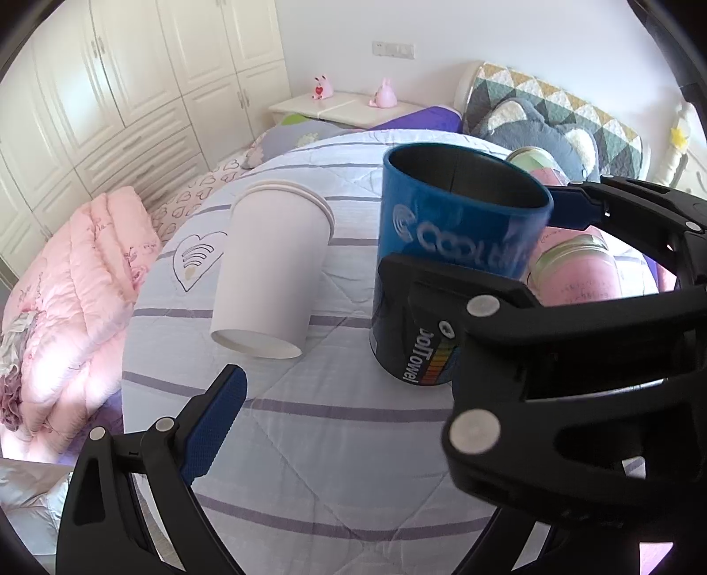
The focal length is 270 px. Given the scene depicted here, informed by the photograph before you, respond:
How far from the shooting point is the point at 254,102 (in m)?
1.478

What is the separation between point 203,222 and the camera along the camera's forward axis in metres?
0.246

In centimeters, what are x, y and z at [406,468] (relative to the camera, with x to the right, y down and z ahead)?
(3.0, 9.1, 11.5)

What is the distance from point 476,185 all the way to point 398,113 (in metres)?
1.177

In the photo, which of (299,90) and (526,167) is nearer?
(526,167)

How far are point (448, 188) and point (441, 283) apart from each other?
0.063 meters

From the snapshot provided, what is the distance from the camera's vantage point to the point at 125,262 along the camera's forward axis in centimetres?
57.6

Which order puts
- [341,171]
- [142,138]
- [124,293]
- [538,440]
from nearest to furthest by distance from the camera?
[538,440] < [341,171] < [124,293] < [142,138]

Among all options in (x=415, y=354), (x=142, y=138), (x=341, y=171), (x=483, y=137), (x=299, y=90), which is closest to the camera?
(x=415, y=354)

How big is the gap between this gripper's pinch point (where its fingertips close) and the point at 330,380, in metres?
0.025

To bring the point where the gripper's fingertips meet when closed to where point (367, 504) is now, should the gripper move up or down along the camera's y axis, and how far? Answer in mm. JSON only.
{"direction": "down", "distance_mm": 72}

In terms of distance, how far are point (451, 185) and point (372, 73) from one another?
148.7 centimetres

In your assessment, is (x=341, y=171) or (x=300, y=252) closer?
(x=300, y=252)

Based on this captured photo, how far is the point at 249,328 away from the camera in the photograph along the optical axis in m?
0.119

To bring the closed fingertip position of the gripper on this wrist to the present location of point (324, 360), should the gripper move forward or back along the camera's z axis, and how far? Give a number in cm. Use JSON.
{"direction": "forward", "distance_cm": 2.5}

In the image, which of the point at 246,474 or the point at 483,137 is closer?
the point at 246,474

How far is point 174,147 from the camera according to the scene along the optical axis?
4.186ft

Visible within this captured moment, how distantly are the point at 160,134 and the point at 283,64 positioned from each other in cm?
98.0

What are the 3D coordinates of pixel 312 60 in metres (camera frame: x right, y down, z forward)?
(-0.223, -1.462, 1.262)

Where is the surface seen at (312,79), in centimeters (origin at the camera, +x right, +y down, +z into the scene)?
(-22.8, -138.9, 138.4)

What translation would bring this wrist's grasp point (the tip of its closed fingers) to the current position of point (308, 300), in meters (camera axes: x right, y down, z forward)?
(-0.021, -0.029, 0.018)

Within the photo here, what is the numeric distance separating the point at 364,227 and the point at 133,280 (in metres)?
0.660

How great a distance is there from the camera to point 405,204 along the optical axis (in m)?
0.079

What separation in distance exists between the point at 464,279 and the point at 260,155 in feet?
4.191

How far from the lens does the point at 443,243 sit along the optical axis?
0.079m

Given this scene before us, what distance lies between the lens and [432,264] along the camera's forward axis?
0.076 m

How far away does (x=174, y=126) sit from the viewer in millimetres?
1192
